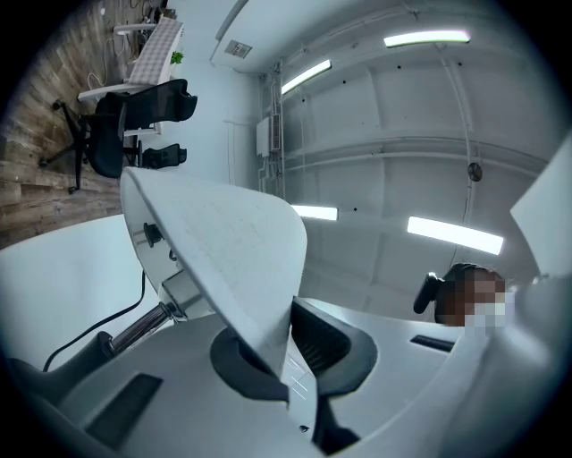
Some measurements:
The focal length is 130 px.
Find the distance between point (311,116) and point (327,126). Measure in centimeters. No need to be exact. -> ~54 cm
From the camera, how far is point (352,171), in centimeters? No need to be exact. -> ~235 cm
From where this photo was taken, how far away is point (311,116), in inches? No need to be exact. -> ~98 in
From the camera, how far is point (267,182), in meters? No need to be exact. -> ~3.18 m
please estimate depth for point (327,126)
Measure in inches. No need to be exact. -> ~91 in
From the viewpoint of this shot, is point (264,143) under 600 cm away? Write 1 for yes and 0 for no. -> 1
